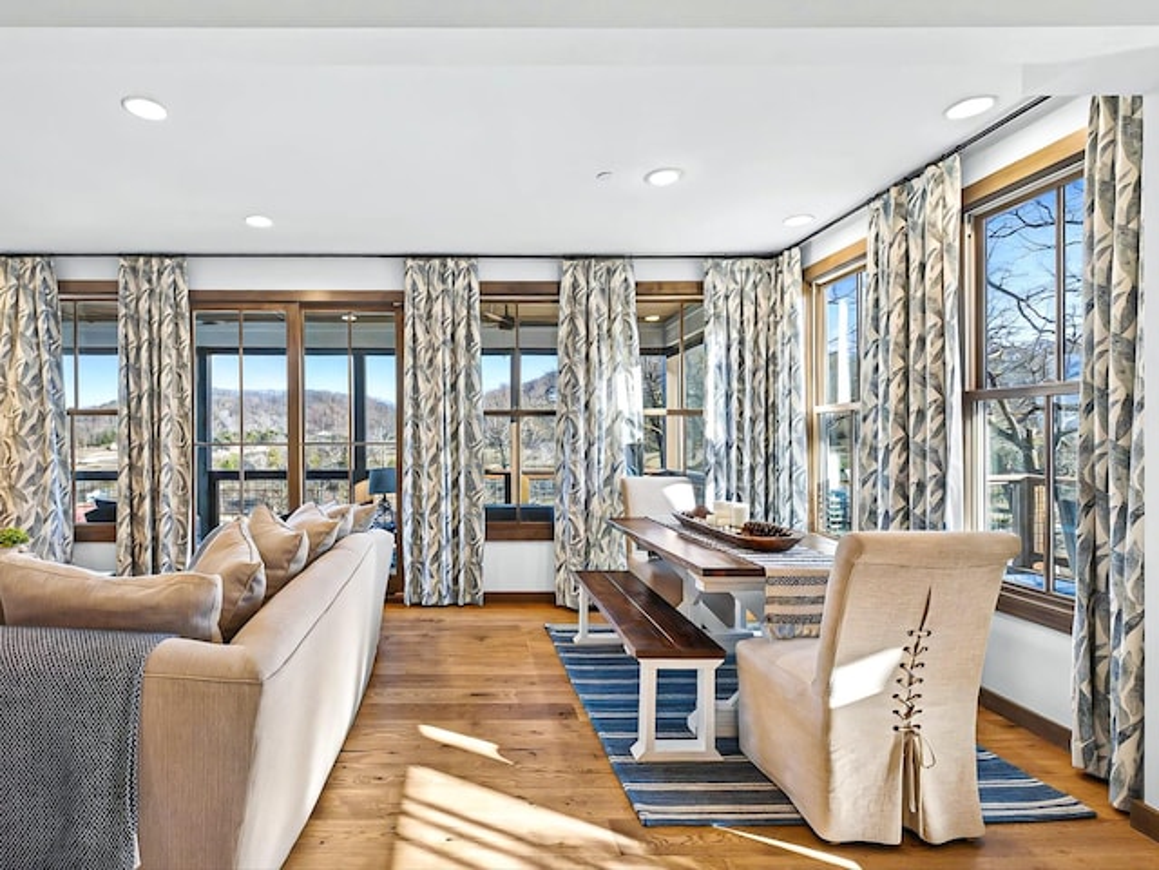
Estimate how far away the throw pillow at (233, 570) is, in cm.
209.0
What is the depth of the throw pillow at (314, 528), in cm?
306.1
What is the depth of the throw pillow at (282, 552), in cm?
254.1
